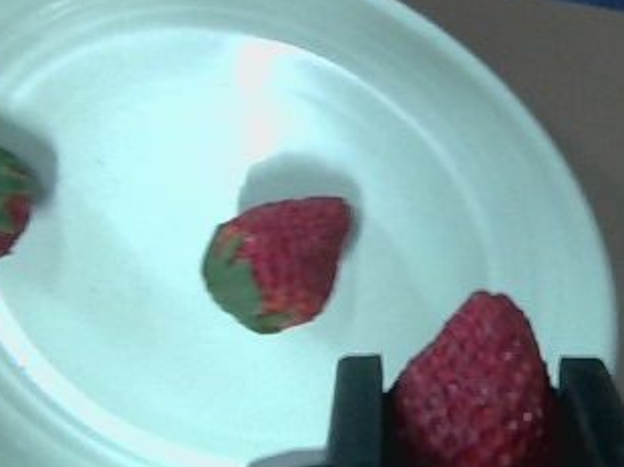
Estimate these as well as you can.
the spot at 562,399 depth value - 0.147 m.
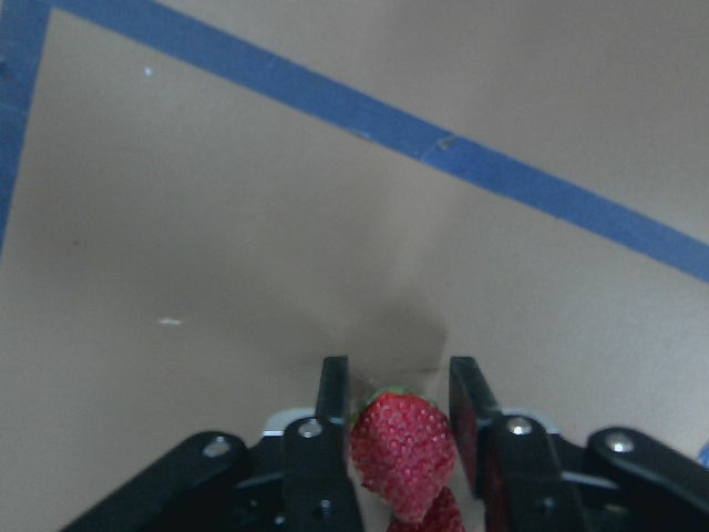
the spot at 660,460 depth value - 0.099 m.
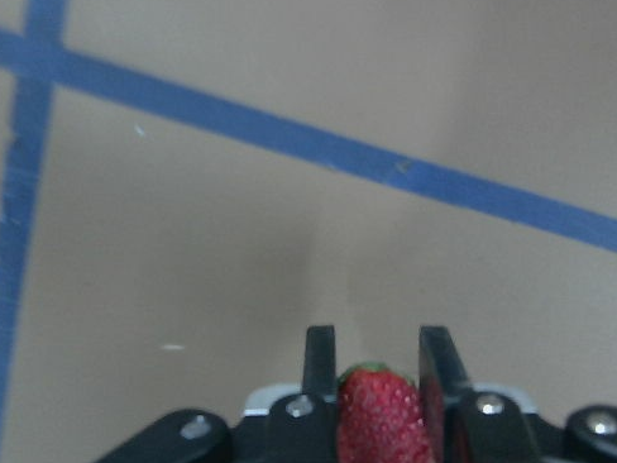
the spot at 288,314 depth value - 0.183 m.
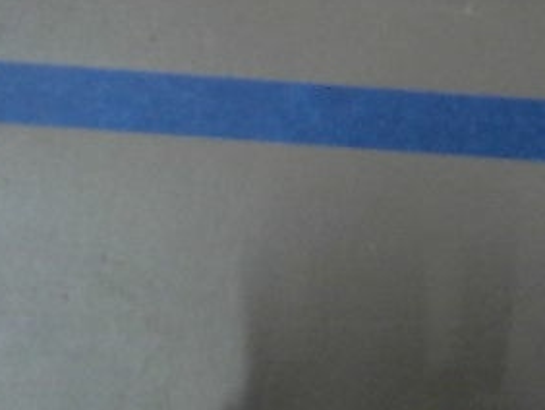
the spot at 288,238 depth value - 0.150 m.
